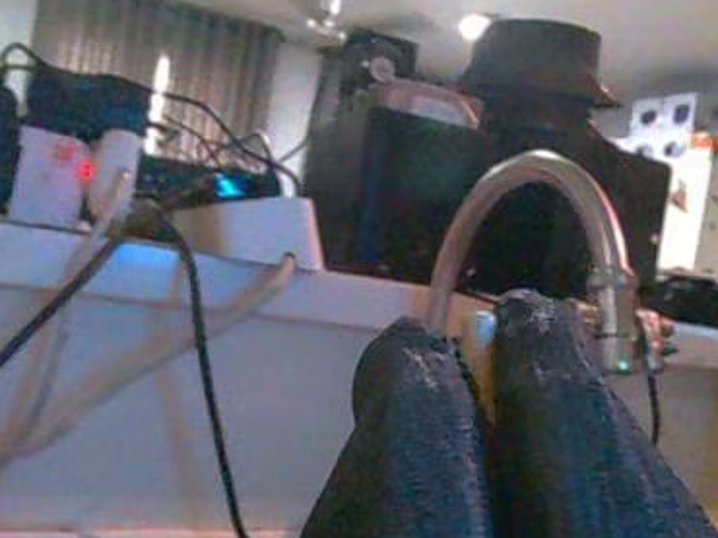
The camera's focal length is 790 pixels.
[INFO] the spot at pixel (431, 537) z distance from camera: 5.9 cm
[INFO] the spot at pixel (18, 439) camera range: 47.7 cm
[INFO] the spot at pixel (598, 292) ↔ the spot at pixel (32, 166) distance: 36.0 cm
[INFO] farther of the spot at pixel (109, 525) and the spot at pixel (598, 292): the spot at pixel (109, 525)
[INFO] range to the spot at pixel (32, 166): 51.4 cm
